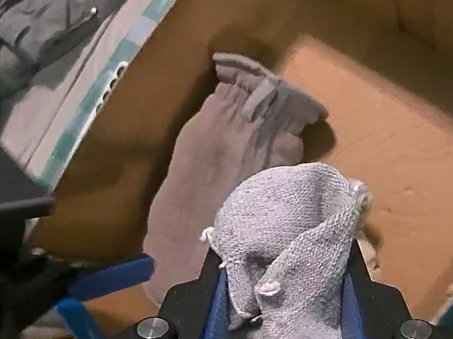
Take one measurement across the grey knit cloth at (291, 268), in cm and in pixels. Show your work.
Physical size: about 3.2 cm
Endpoints: (221, 257), (343, 277)
Size in the image = sqrt((343 - 221)^2 + (277 - 257)^2) = 124 px
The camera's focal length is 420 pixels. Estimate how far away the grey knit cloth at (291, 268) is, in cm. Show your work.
Distance = focal length * physical size / size in the image = 420 * 3.2 / 124 = 10.8 cm
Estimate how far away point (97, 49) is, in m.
0.81
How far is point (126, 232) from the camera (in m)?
0.33
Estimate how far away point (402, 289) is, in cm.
25.8
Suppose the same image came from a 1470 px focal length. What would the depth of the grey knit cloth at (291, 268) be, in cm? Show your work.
Distance = focal length * physical size / size in the image = 1470 * 3.2 / 124 = 37.9 cm
